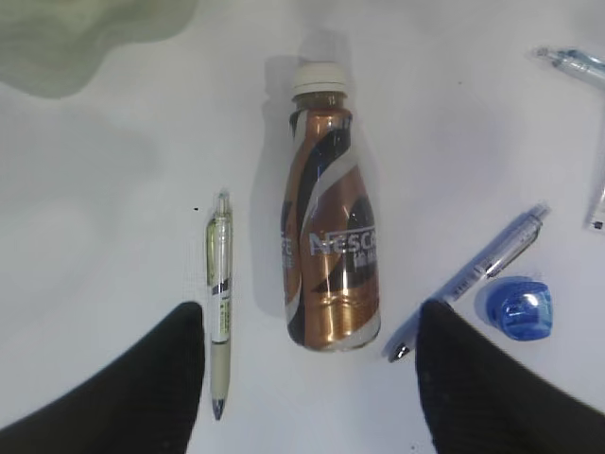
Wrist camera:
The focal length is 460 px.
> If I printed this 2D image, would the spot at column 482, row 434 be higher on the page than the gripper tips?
no
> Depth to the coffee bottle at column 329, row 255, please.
25.3 cm
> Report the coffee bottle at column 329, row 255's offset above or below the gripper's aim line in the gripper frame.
down by 4.1 cm
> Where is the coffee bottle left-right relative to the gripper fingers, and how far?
right by 1.1 cm
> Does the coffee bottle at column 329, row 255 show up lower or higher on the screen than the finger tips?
higher
